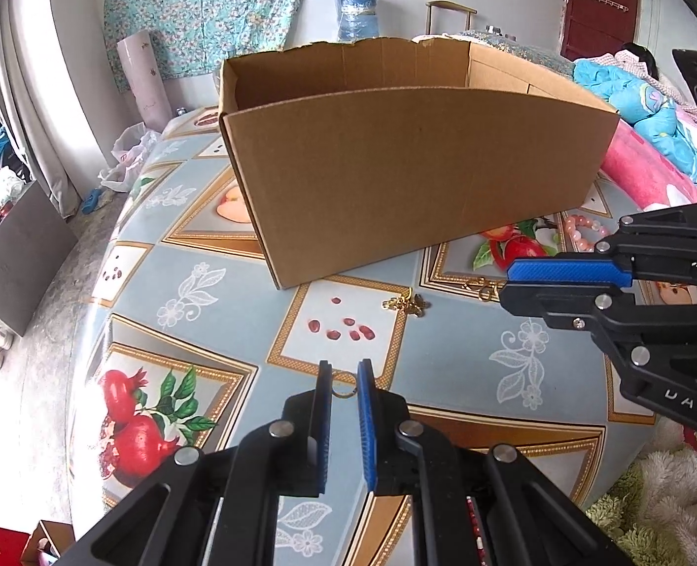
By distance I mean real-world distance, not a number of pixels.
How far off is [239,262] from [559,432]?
0.222 metres

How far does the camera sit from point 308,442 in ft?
0.236

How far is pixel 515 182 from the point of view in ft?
0.560

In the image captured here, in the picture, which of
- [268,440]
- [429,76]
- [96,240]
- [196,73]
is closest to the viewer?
[268,440]

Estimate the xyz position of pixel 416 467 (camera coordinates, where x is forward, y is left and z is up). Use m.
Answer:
(0.065, -0.018, -0.046)

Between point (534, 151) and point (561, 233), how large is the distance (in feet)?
0.301

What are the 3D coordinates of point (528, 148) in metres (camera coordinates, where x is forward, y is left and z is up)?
(0.148, -0.109, 0.083)

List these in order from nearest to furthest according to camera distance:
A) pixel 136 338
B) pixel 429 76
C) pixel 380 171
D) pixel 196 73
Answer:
1. pixel 380 171
2. pixel 136 338
3. pixel 429 76
4. pixel 196 73

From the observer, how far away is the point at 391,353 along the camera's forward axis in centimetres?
15.4

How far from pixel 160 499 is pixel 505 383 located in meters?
0.156

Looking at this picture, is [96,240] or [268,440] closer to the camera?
[268,440]

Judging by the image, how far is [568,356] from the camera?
0.142 metres

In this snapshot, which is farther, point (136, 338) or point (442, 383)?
point (136, 338)

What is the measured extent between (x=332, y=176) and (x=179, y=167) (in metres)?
0.269

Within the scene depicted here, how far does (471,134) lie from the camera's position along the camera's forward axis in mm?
130

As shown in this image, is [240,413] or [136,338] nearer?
[240,413]

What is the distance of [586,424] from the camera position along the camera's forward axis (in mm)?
115

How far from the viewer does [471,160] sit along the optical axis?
145 mm

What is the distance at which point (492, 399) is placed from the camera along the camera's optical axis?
0.437 ft

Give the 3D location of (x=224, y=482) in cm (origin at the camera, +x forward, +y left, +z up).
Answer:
(6.0, 3.1, -5.0)

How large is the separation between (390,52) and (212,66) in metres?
1.784

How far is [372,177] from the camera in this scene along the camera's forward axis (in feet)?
0.446

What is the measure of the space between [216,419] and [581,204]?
1.128 feet
